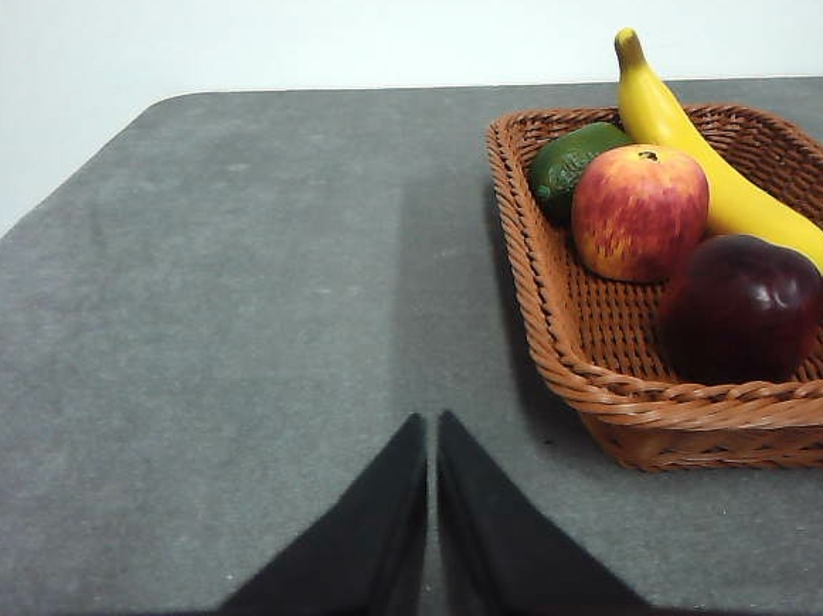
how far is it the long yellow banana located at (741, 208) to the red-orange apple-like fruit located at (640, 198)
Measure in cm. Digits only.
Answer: 6.9
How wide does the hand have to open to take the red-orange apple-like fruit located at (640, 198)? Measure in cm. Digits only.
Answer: 6.7
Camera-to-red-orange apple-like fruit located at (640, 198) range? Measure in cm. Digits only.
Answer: 31.9
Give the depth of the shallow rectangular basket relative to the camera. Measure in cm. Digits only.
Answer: 32.4
